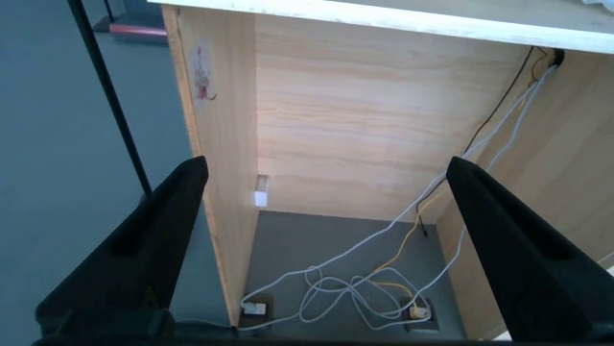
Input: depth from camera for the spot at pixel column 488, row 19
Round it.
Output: 0.29 m.
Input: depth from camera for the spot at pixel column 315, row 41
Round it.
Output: 0.78 m.
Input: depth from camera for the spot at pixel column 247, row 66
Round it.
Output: 0.71 m.
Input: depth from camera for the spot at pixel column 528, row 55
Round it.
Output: 0.79 m.
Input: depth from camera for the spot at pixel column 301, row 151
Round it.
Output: 1.02 m.
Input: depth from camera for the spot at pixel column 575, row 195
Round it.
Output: 0.69 m.
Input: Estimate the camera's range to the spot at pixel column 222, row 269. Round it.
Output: 0.69 m.
